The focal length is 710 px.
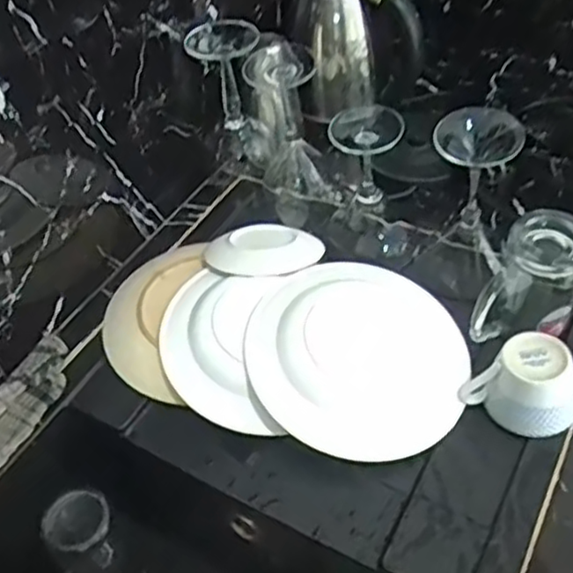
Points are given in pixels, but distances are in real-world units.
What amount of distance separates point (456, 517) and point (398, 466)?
6.8 cm

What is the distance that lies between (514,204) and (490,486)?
1.293 ft

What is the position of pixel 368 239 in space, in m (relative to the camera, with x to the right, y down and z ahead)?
(0.098, -0.056, 0.848)

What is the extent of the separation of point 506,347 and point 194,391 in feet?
0.997

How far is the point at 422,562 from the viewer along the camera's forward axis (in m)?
0.597

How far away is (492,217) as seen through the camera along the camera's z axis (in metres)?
0.813

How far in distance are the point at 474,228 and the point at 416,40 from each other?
0.312m

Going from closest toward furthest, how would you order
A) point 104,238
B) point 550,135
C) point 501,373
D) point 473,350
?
point 501,373, point 473,350, point 104,238, point 550,135

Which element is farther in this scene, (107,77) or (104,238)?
(104,238)

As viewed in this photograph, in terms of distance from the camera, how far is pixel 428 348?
28.38 inches

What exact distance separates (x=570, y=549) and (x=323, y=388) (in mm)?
250

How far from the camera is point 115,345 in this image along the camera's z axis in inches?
30.22

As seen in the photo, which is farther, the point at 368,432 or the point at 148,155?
the point at 148,155

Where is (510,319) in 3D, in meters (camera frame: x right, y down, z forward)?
(0.240, 0.036, 0.755)

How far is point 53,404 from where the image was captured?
728 millimetres

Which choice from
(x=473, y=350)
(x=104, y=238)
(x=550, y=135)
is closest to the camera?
(x=473, y=350)

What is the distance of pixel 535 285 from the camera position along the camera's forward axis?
69.7 cm

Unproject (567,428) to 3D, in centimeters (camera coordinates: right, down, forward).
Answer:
(26.1, 13.2, 65.8)

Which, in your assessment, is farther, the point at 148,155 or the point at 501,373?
the point at 148,155

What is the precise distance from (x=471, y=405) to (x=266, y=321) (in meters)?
0.216

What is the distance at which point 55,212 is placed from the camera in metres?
0.748

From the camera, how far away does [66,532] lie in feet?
2.124

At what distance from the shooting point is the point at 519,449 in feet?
2.179
